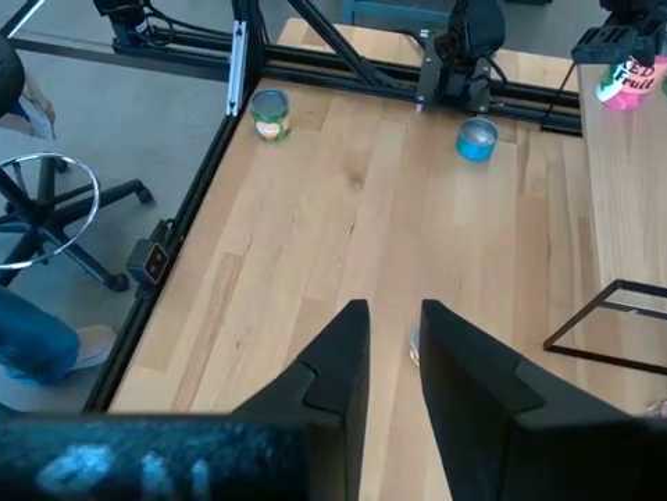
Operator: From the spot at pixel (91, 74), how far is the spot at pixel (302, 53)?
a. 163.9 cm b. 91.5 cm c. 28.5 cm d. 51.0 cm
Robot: a.
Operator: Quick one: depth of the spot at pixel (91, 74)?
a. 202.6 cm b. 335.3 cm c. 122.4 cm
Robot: a.
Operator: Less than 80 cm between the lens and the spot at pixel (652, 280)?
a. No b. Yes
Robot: b.
